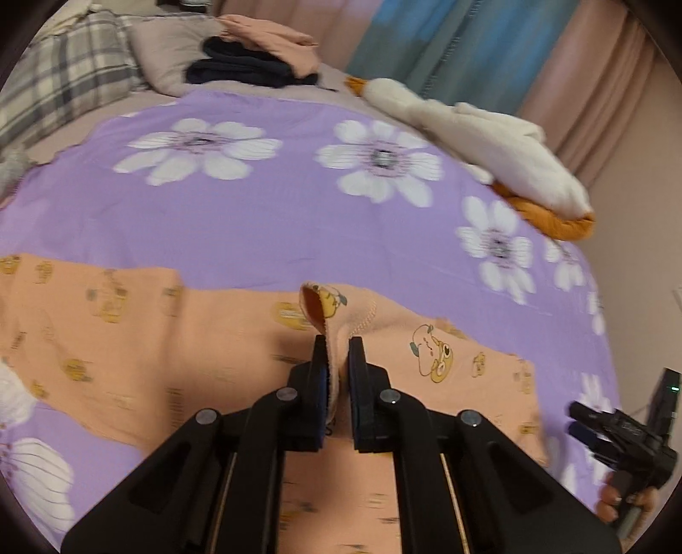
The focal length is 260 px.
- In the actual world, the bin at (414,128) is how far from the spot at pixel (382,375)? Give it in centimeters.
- I'd need a view that shows the bin, and this one doesn't.
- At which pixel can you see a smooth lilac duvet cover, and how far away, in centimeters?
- (298,205), 31.0 cm
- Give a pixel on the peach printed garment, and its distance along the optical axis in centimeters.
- (221,341), 16.9 cm
